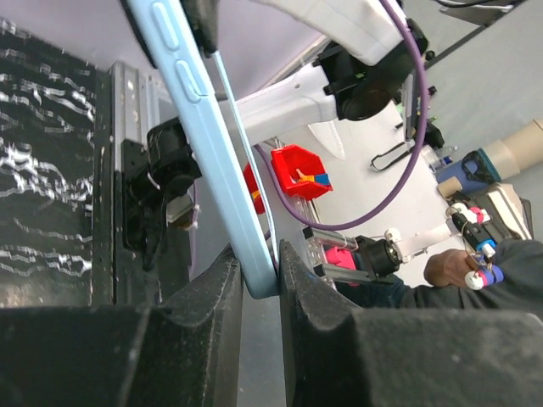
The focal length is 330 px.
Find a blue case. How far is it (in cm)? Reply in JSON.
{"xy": [161, 19], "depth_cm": 9.1}
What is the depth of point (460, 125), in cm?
227.4
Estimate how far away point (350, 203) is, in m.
2.35
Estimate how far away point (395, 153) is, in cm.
223.4
